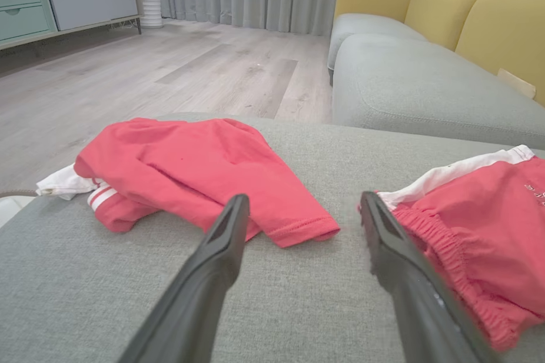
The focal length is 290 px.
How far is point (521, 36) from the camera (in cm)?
100.0
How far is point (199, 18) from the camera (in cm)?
353.2
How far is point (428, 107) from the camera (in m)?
0.663
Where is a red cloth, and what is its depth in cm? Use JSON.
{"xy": [176, 166], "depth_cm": 26.3}
